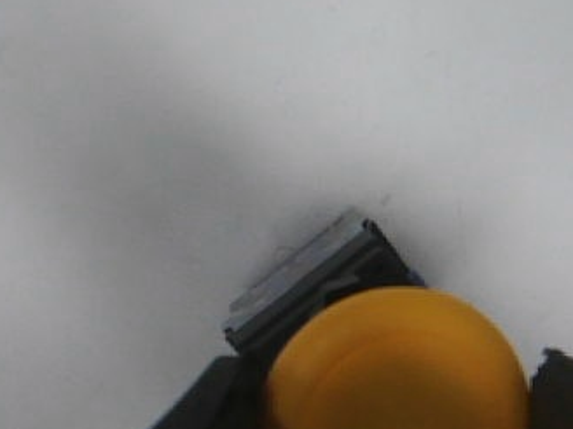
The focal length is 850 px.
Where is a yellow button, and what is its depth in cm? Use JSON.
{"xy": [399, 394], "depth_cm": 11.8}
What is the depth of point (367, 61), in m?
0.188
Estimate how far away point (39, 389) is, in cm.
18.2
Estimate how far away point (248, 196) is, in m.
0.186
